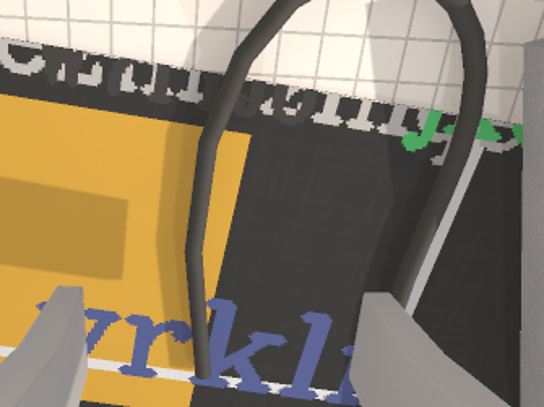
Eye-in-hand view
Is pixel (195, 10) nearer to the camera than pixel (403, 268), or the other way round?
pixel (195, 10)

Pixel (309, 114) to pixel (494, 224), how far?
58 millimeters

Depth to pixel (140, 291), please.
142 millimeters

how far apart pixel (47, 18) and pixel (195, 10)
33 millimeters

Between pixel (47, 18) and pixel (494, 224), what's closest to the camera?
pixel (47, 18)

Give me the range from the camera to pixel (15, 31).
114 millimeters

